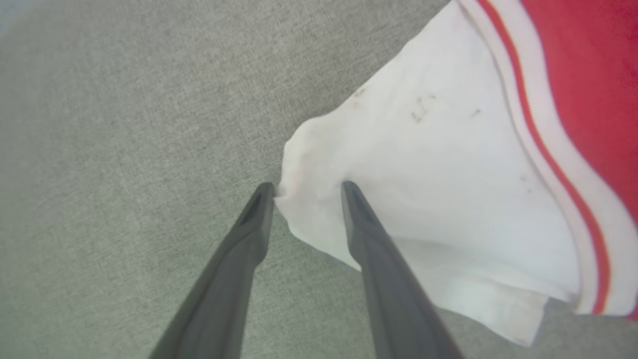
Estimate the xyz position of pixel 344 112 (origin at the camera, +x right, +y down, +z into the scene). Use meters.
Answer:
(0.013, -0.028, 0.113)

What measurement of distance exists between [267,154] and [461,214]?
0.093 meters

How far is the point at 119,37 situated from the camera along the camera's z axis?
134mm

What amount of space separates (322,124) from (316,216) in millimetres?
43

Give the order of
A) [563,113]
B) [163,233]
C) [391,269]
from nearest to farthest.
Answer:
[391,269]
[563,113]
[163,233]

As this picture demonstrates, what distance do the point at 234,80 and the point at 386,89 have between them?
0.074m

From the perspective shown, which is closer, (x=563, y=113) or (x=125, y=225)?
(x=563, y=113)

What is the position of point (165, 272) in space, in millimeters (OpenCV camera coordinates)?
(-80, 52, 127)

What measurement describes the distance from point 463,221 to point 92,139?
0.199 metres

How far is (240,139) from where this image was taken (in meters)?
0.121

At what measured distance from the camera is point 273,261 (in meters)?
0.118

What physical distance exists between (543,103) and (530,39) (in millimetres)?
28

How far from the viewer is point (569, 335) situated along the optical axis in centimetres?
10.2

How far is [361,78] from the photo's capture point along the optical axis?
0.369 feet

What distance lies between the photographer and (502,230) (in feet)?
0.347

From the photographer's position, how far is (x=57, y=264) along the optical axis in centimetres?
13.9

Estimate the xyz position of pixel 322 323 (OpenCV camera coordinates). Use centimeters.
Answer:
(0.3, 7.2, 11.6)

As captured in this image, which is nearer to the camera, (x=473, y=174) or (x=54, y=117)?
(x=473, y=174)

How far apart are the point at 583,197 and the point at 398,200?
0.077m

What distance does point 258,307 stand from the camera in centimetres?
12.0

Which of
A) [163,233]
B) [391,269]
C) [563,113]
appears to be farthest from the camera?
[163,233]

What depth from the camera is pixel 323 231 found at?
114 millimetres

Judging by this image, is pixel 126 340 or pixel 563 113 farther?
pixel 126 340
